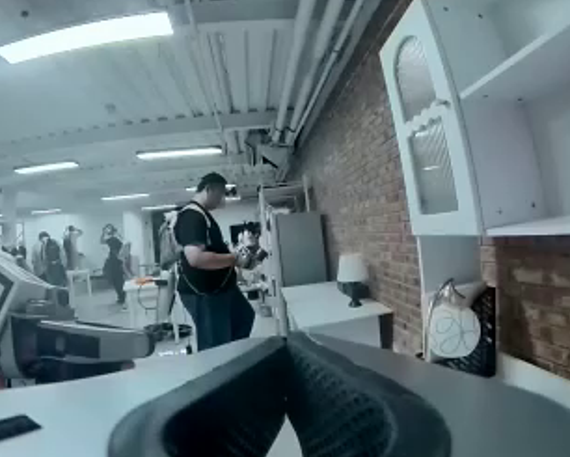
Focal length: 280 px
Please report the distance between the lens and point x=202, y=142.
[A] 15.18 m
[B] 9.50 m
[C] 3.72 m
[D] 5.95 m
-> C
Which is farther away in this picture, point x=518, y=297 or point x=140, y=71?
[A] point x=140, y=71
[B] point x=518, y=297
-> A
How far away does point x=123, y=155 sit from the point where this was shot?
[A] 7.83 m
[B] 3.60 m
-> B
Tell me how far into the scene point x=503, y=12 sits, measured from the camera.
[A] 0.98 m
[B] 0.53 m
-> B
As seen in the photo, which lies farther from the camera: point x=248, y=122 or point x=388, y=4?
[A] point x=388, y=4
[B] point x=248, y=122
-> B
Distance, point x=503, y=12 to point x=202, y=142?
[A] 3.71 m
[B] 0.53 m
[C] 1.02 m
[D] 1.94 m
-> A
distance point x=518, y=297 and point x=388, y=4
[A] 0.19 m
[B] 0.38 m
[C] 1.53 m
[D] 0.77 m
-> C
What's the 3D distance point x=248, y=122 to point x=140, y=71?
[A] 2.68 m
[B] 1.53 m
-> B
